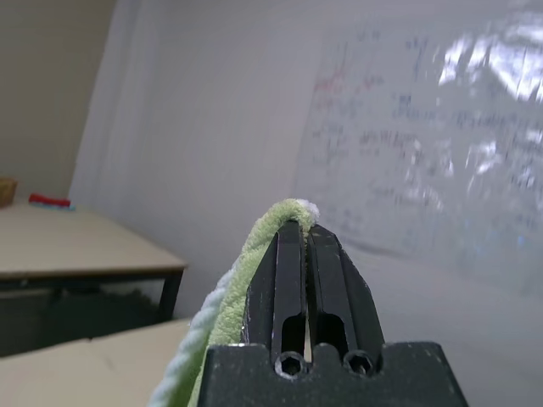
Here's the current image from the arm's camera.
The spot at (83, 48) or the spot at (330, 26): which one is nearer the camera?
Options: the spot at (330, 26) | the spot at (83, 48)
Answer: the spot at (330, 26)
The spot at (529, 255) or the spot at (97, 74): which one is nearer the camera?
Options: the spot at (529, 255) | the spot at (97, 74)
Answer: the spot at (529, 255)
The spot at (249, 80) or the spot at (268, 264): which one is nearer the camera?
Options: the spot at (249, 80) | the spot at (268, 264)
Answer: the spot at (268, 264)
